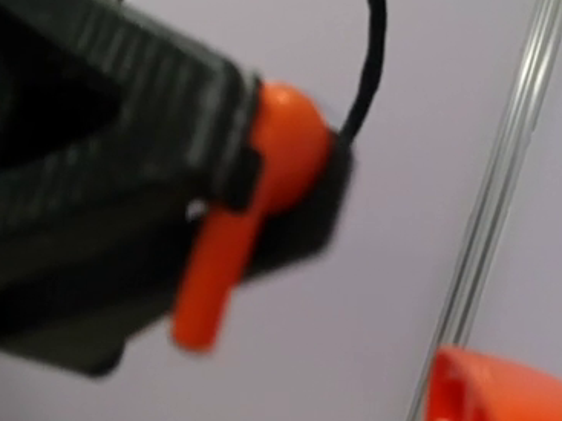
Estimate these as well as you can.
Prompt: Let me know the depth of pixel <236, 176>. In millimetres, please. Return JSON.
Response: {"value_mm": 82}

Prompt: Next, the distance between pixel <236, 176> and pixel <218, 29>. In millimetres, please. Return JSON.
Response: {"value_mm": 725}

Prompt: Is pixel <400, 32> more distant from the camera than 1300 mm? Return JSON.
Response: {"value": false}

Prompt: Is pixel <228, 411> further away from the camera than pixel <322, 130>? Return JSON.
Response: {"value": true}

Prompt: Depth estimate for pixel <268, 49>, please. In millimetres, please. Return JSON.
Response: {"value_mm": 809}

